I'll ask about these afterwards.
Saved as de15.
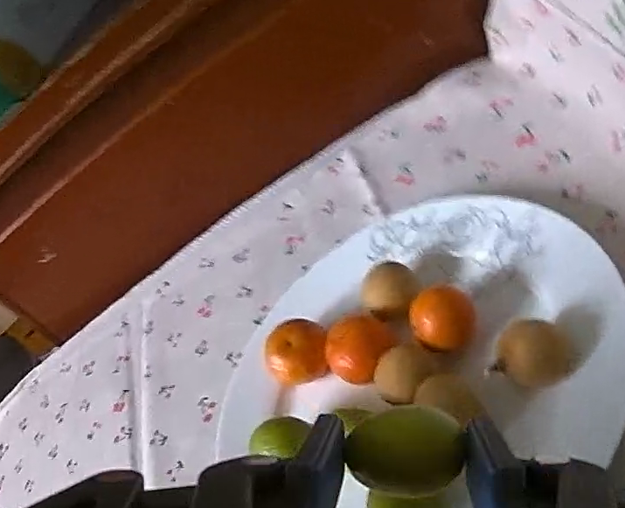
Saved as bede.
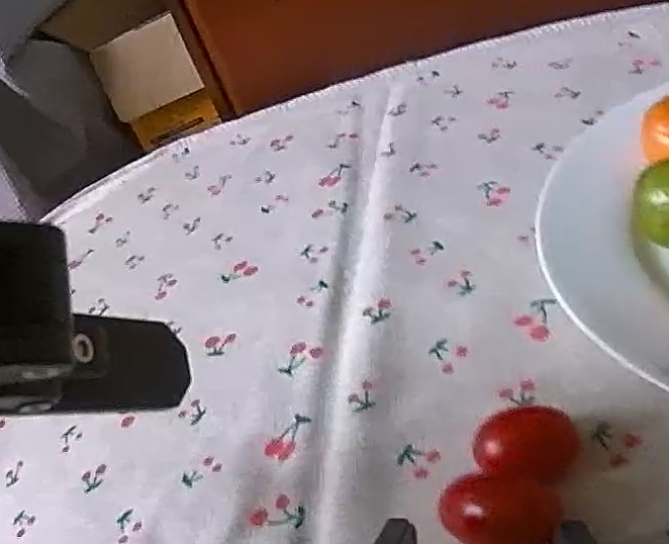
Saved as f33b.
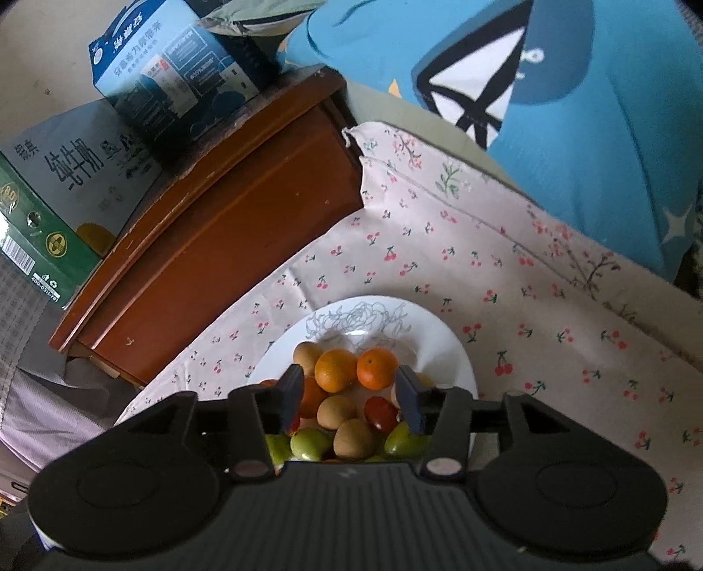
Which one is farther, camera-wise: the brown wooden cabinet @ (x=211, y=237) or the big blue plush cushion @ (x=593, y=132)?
the brown wooden cabinet
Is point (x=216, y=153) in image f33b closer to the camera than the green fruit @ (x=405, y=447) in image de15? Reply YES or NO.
NO
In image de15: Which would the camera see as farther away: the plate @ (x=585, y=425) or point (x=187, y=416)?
point (x=187, y=416)
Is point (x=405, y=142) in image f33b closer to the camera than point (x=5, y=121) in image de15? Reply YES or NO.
YES
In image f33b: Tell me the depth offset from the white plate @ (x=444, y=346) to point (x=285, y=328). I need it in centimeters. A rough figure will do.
around 11cm
